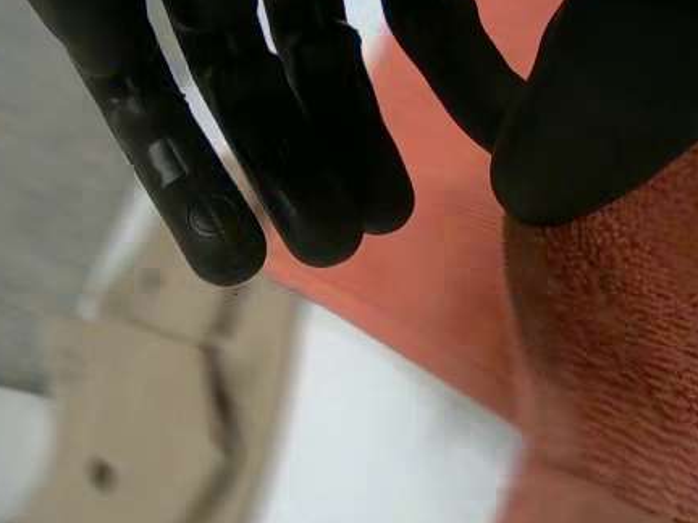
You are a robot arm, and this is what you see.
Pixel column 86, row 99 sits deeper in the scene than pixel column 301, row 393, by 36.2 centimetres.
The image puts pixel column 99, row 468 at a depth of 37.5 centimetres.
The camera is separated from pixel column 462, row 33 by 15.9 centimetres.
